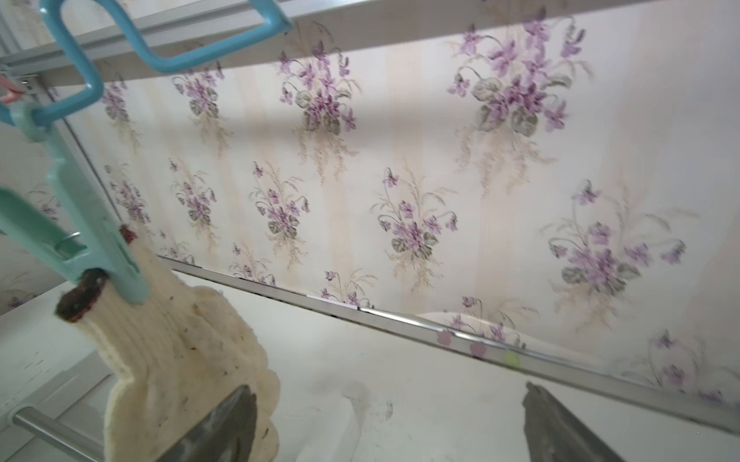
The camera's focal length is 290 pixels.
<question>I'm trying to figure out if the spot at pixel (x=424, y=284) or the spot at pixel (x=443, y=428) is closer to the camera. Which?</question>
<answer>It's the spot at pixel (x=443, y=428).</answer>
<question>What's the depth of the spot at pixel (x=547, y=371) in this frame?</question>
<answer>The spot at pixel (x=547, y=371) sits about 34.2 cm away.</answer>
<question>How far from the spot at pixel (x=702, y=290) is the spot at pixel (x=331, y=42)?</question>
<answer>Roughly 45.8 cm in a straight line.</answer>
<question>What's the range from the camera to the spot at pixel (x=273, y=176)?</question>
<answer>Somewhere near 47.5 cm.</answer>
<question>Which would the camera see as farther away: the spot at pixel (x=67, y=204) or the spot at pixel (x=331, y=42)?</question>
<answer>That's the spot at pixel (x=331, y=42).</answer>
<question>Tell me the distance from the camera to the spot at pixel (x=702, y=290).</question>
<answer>The spot at pixel (x=702, y=290) sits about 27.2 cm away.</answer>
